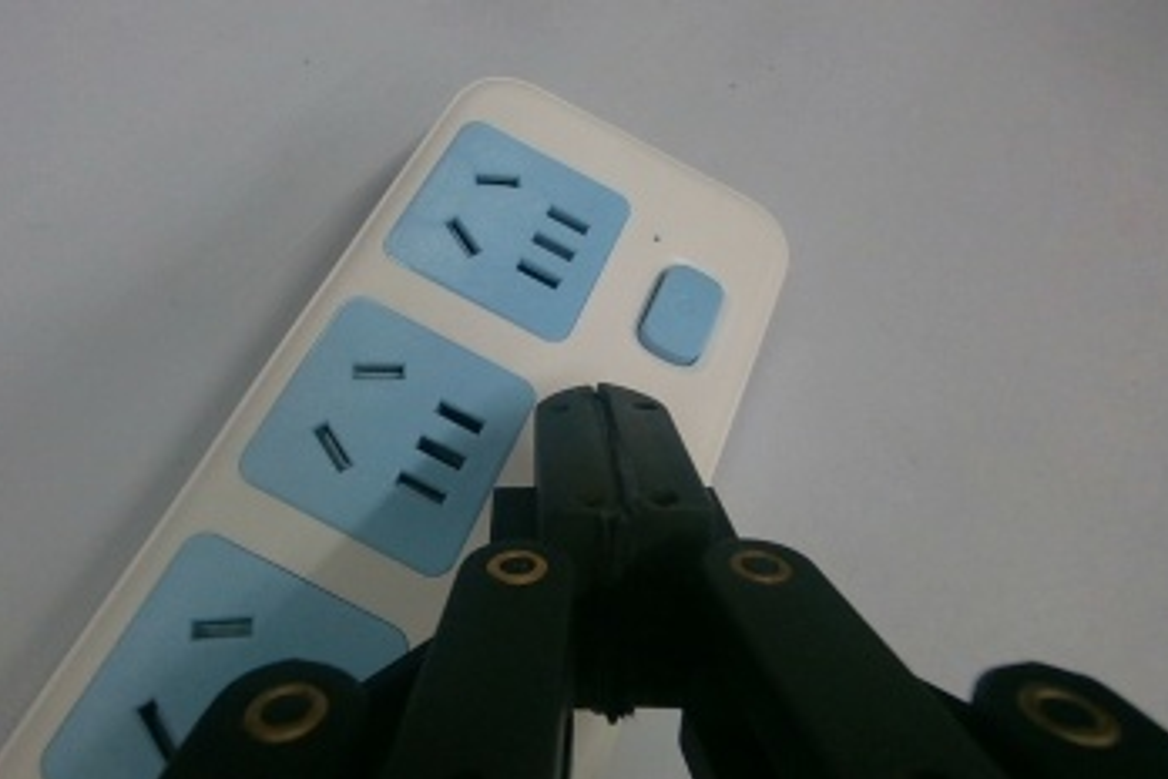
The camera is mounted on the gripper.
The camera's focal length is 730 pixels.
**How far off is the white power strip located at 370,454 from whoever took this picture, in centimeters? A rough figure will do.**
11

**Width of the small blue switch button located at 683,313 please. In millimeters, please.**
13

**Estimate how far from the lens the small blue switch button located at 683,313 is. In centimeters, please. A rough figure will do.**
13

